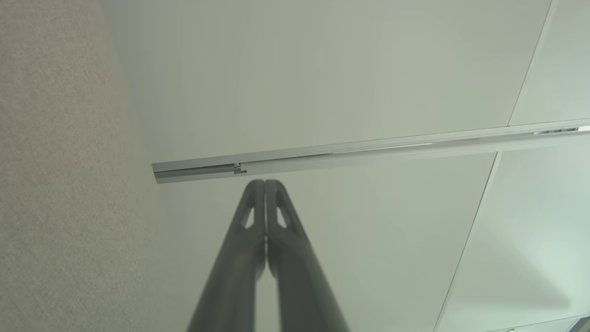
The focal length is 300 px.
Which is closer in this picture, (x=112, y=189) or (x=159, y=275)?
(x=112, y=189)

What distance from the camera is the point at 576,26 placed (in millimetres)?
761

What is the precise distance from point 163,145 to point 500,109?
35.59 inches

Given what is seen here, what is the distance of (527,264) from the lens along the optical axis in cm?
124.3

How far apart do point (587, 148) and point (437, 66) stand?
642 mm

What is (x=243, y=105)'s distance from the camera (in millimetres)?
722

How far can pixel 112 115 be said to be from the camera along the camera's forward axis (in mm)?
300

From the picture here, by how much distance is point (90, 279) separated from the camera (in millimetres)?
224

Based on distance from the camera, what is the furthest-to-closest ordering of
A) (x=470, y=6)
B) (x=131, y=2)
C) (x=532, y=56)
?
(x=532, y=56) > (x=470, y=6) > (x=131, y=2)

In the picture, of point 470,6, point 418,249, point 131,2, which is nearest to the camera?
point 131,2

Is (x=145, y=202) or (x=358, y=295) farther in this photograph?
(x=358, y=295)

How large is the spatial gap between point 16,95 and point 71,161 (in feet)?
0.205

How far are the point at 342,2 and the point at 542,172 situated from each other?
860 mm

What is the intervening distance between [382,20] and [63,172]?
0.684 meters

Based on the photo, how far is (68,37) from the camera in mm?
235

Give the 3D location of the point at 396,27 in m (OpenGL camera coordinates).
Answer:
(0.229, 0.314, -0.697)

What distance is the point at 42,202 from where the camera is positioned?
0.598ft

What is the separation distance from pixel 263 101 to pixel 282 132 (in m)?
0.097

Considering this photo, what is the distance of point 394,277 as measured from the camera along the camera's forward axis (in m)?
1.138

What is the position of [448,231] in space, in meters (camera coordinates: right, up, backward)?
(0.523, -0.225, -1.065)

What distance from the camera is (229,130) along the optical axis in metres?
0.748

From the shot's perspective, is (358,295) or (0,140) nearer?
(0,140)

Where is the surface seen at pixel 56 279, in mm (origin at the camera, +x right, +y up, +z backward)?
(-161, -77, -188)
